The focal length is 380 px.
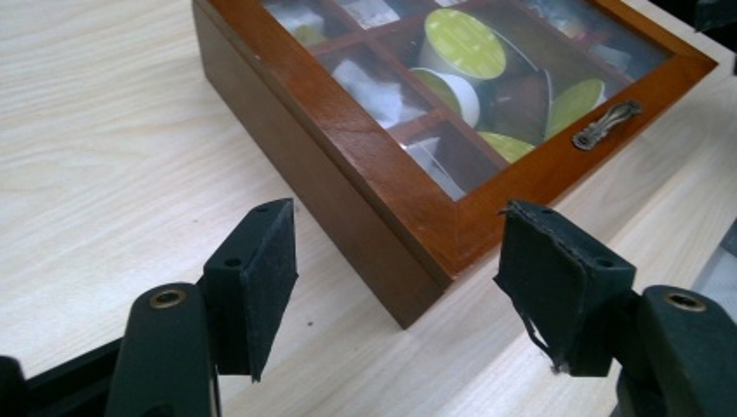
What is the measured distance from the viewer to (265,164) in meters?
0.206

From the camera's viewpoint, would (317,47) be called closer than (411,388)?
No

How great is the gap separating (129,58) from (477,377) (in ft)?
0.869

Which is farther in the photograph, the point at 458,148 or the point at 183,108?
the point at 183,108

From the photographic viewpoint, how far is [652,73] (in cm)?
21.9

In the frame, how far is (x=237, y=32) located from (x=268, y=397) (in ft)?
0.517

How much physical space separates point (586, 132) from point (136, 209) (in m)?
0.213

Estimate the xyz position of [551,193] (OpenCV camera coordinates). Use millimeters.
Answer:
(74, -6, 152)

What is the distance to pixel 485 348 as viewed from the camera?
174 mm

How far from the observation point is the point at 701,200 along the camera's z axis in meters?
0.262

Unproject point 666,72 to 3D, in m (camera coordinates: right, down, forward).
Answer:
(0.177, -0.081, 0.223)

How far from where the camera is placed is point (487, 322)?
0.182 meters

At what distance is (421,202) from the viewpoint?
5.44 inches

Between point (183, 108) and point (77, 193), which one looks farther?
point (183, 108)

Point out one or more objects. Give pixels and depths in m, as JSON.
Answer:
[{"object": "small metal handle", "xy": [605, 124], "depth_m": 0.177}]

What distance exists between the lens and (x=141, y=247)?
0.553 ft

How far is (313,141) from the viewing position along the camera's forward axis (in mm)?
156

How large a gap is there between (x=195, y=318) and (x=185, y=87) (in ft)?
0.670
